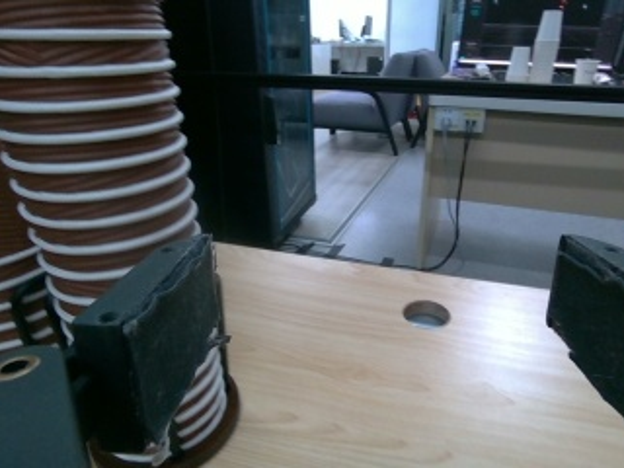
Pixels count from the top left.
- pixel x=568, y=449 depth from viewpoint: 0.29 metres
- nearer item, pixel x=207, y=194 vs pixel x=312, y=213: pixel x=207, y=194
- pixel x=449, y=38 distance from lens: 4.52 metres
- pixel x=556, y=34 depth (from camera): 1.36 metres
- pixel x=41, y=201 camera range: 0.22 metres
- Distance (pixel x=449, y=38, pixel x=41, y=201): 5.08 metres
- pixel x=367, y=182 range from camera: 2.87 metres
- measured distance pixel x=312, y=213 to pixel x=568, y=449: 2.15 metres
